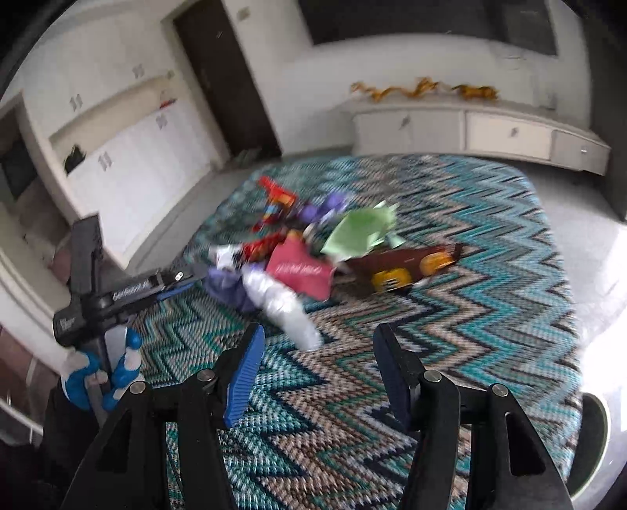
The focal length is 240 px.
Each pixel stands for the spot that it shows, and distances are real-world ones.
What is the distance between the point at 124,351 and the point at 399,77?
1.567m

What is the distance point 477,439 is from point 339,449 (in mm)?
128

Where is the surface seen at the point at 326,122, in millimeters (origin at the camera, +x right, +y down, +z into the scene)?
(50, -944, 1390)

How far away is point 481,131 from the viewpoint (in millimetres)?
900

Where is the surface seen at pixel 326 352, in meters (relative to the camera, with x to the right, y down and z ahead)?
(0.007, 0.076, 0.206)

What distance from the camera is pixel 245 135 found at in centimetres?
218.9

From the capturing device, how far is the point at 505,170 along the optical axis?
0.995ft

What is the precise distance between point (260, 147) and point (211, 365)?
236.3cm

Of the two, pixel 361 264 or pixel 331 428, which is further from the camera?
pixel 361 264

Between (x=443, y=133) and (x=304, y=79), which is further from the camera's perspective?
(x=304, y=79)

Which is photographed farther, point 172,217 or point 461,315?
point 172,217

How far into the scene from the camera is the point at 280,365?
0.685ft

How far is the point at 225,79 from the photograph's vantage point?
170.5 cm

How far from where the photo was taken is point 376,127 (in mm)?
1092

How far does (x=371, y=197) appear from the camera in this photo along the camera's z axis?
1.111ft

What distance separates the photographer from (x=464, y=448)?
0.377 ft

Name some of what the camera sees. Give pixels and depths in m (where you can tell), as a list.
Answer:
- pink packet (301,271): 0.237 m
- bin (594,427)
- green wrapper (360,231): 0.222 m
- purple bag (227,286): 0.246 m
- white plastic bag (282,305): 0.220 m
- brown packet (408,262): 0.196 m

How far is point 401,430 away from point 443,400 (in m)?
0.115
